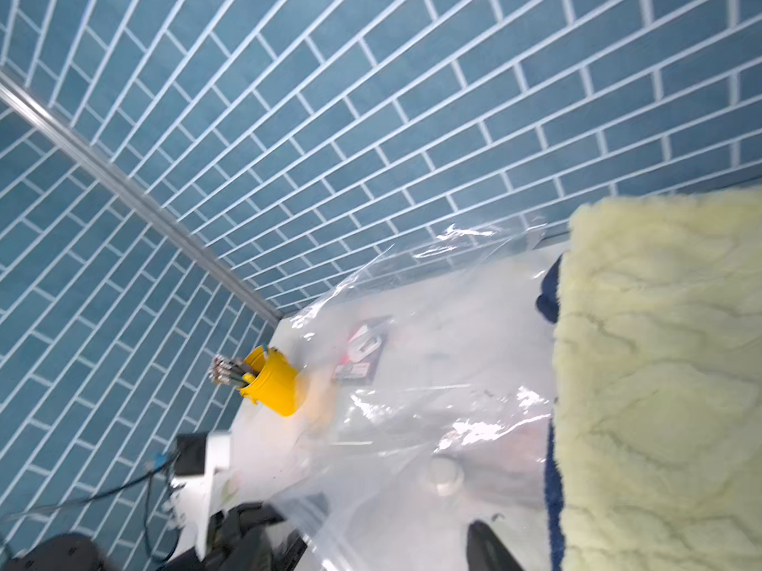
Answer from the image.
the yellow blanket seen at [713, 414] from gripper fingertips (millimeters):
226
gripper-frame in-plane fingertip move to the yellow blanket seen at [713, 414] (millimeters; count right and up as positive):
196, -46
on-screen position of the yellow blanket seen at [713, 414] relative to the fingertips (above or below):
above
